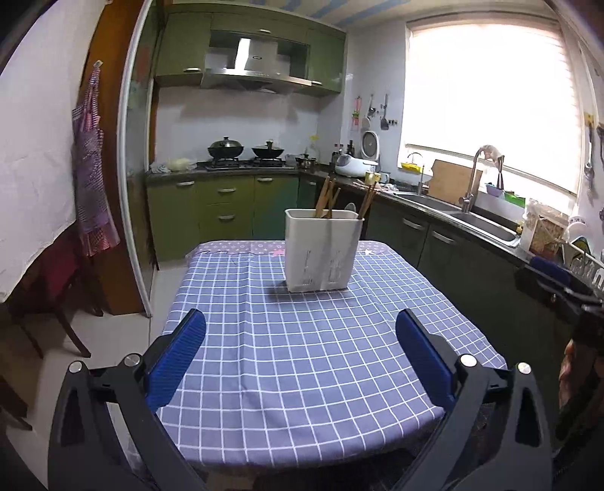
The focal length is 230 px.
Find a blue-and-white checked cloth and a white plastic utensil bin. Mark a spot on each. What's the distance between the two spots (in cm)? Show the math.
Blue-and-white checked cloth: pixel (292, 379), depth ≈ 27.6 cm
White plastic utensil bin: pixel (319, 246), depth ≈ 42.7 cm
Offset in the image plane ≈ 18.5 cm
Depth offset = 42.7 − 27.6 = 15.1 cm
Straight-line distance = √(offset in the image plane² + depth offset²) = √(18.5² + 15.1²) = 23.9 cm
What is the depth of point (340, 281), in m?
0.478
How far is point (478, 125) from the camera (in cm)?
99.9
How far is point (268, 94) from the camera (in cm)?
198.9
